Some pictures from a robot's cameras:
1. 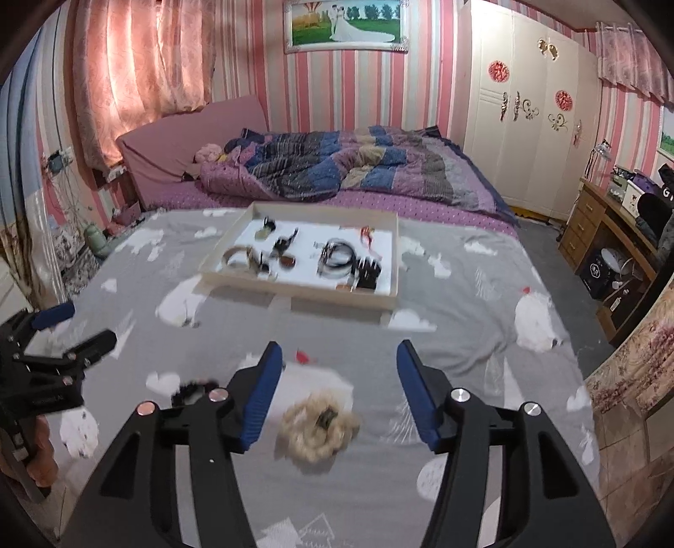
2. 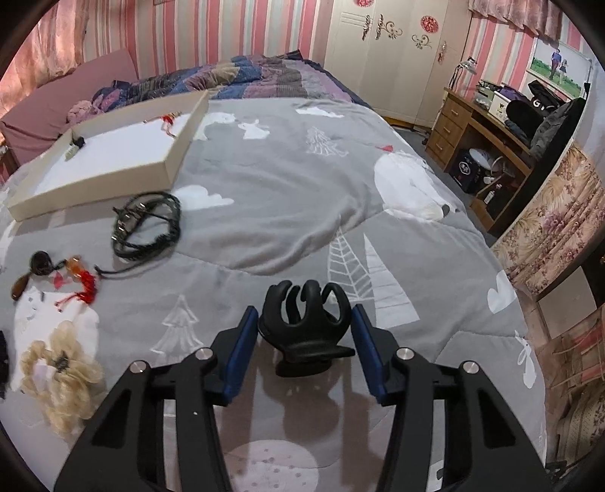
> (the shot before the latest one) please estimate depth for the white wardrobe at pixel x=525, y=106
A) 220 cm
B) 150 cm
B) 150 cm
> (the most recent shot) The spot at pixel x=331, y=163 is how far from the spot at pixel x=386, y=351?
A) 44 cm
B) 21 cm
B) 21 cm
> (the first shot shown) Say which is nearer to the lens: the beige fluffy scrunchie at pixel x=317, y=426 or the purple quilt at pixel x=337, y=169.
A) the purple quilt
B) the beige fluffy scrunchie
B) the beige fluffy scrunchie
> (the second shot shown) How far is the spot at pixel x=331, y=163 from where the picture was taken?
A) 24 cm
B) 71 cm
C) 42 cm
A) 24 cm
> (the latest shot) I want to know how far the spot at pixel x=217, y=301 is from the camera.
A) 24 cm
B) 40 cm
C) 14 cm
C) 14 cm
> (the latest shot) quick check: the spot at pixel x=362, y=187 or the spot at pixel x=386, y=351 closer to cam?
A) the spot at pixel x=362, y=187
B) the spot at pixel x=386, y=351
B) the spot at pixel x=386, y=351
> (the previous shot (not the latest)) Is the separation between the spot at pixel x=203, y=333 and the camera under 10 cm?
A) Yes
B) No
B) No
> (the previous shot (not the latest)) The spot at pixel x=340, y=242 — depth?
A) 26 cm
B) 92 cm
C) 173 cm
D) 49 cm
D) 49 cm
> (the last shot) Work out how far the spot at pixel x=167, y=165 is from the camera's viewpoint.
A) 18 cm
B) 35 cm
A) 18 cm
